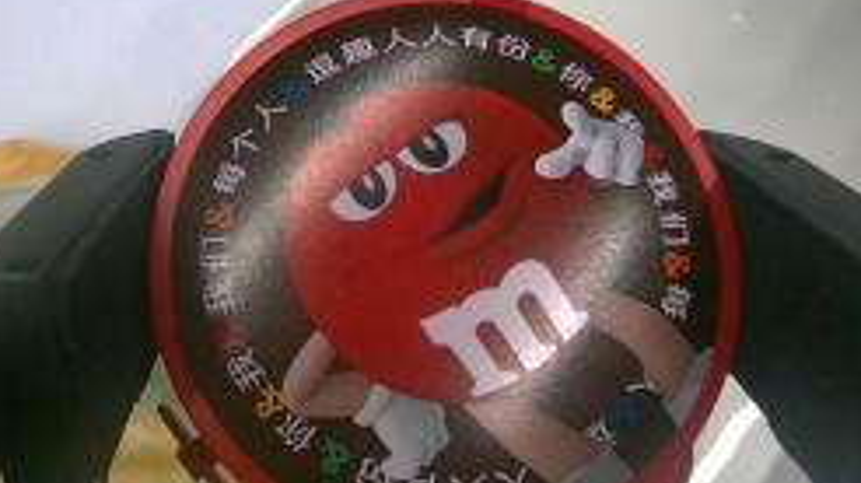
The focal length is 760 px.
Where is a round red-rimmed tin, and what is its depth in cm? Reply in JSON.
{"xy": [446, 250], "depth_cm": 8.7}
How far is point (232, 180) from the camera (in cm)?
8.9
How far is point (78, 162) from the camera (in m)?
0.10
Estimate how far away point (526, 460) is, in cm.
8.3
